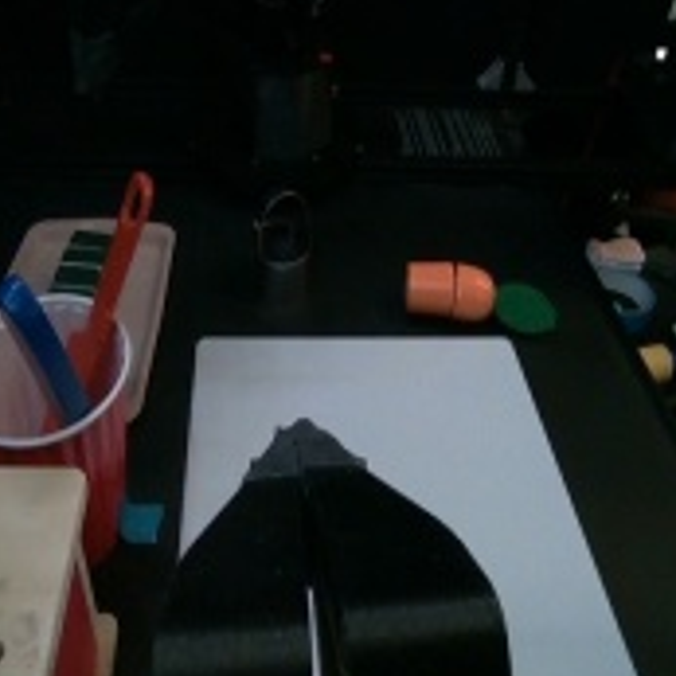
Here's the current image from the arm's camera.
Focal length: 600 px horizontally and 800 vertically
(1) Which of these two is further from the camera: the board seen at (466, 482), the spot at pixel (5, 361)?
Solution: the board seen at (466, 482)
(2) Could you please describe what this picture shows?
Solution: A dark gripper reaches over a white board on a black surface, with a red cup holding red and blue utensils on the left and an orange toy-like object with a green leaf shape beyond the board.
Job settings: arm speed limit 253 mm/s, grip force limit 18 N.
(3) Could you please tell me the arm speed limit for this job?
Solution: The arm speed limit is 253 mm/s.
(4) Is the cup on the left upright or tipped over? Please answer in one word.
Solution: Upright
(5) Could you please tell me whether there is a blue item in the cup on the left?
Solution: Yes, there is a blue item in the cup.
